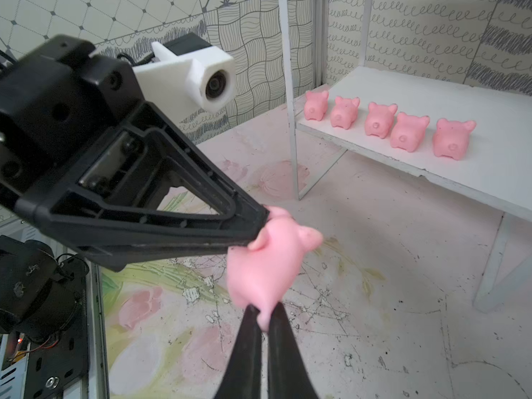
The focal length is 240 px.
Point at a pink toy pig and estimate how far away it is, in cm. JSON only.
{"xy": [262, 265], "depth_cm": 9.2}
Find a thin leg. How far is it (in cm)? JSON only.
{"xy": [494, 262], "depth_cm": 33.3}
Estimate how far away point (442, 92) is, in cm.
34.2
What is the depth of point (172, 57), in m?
0.15
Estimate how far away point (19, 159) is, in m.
0.09
